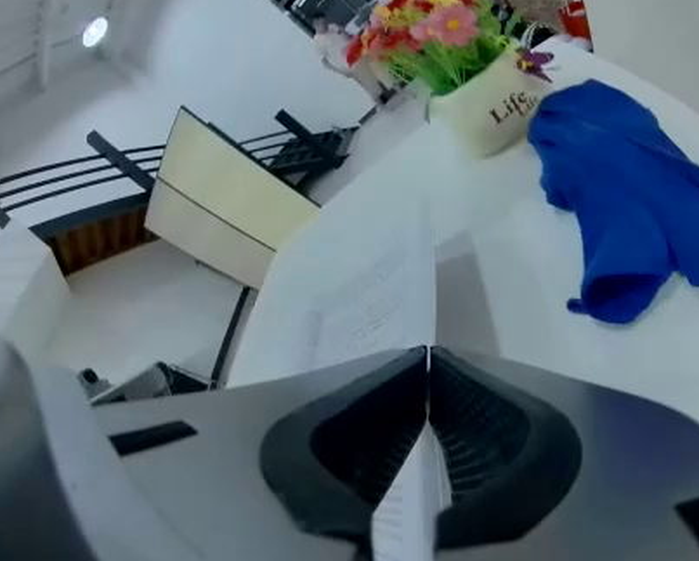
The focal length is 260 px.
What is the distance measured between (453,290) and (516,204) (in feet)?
0.279

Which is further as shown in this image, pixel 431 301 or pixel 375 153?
pixel 375 153

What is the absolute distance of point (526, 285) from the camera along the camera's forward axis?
0.456 feet

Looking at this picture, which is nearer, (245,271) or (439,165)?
(439,165)

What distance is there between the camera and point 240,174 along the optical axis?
2.283m

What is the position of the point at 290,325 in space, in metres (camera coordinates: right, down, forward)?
(-0.092, 0.070, 0.426)

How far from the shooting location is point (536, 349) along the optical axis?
0.121 metres

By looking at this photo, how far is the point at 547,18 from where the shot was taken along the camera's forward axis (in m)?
0.954

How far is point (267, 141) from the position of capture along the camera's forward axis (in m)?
4.644

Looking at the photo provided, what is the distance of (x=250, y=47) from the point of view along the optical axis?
3.712m

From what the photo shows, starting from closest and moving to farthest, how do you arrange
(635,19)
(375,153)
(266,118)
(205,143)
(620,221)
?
(620,221)
(635,19)
(205,143)
(375,153)
(266,118)

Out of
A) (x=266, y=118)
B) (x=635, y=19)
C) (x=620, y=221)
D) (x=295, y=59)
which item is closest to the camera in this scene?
(x=620, y=221)

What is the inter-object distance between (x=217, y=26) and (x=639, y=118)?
241.08 inches

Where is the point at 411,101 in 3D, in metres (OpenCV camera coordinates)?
(0.776, -2.553, 3.121)

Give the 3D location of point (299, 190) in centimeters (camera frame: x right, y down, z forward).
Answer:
(-49.4, -81.6, 240.3)

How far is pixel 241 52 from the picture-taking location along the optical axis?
12.468ft

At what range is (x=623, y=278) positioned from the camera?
7.8 cm

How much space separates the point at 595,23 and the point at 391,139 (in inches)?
108.57

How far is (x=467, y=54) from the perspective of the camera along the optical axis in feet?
0.501

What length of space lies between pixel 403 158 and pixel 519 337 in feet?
1.099

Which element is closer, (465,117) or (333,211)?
(465,117)

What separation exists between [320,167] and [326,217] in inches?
167.17

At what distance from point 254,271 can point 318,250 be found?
3181mm
